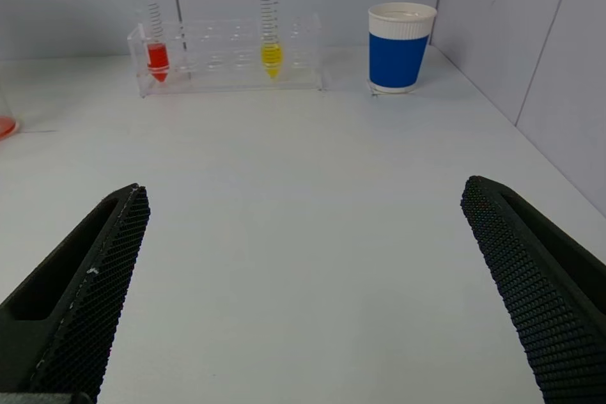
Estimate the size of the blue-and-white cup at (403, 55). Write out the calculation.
Real span: about 11.1 cm
Endpoints: (403, 2), (403, 92)
Apparent span = 92 - 2 = 90 px
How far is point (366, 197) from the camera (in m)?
0.354
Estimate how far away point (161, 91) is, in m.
0.546
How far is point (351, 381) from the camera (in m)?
0.225
